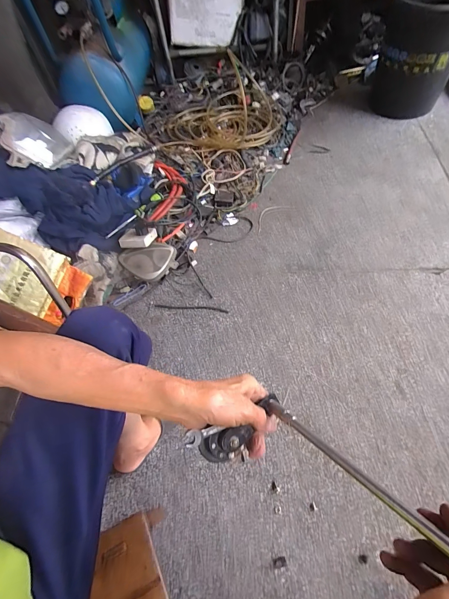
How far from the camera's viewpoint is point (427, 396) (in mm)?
691

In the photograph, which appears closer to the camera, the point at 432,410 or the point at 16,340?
the point at 16,340

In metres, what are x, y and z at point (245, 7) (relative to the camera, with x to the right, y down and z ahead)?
(0.093, -1.293, 1.358)

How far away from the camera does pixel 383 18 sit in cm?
137.5

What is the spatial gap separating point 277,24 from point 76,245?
4.215 ft

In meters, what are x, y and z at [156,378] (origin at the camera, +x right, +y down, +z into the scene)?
(-0.071, 0.082, 0.304)

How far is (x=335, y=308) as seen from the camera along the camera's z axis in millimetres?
833

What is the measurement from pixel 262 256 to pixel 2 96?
4.640 feet

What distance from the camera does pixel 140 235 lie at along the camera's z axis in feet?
2.945

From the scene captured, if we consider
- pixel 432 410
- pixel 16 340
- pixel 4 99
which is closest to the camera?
pixel 16 340

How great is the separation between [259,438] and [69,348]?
0.240 meters

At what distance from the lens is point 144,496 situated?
650 mm

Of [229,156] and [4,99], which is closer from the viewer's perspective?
[229,156]

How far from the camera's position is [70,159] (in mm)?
1022

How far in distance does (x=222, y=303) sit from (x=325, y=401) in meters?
0.384

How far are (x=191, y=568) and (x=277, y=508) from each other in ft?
0.674

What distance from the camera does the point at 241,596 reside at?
543 millimetres

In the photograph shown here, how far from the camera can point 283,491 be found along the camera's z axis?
0.621 metres

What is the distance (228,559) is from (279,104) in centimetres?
158.8

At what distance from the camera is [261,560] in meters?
0.566

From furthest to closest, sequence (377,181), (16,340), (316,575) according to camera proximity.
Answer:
(377,181)
(316,575)
(16,340)

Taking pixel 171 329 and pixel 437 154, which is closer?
pixel 171 329

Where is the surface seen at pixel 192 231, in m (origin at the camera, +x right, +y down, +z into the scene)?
(-0.107, -0.229, 1.015)
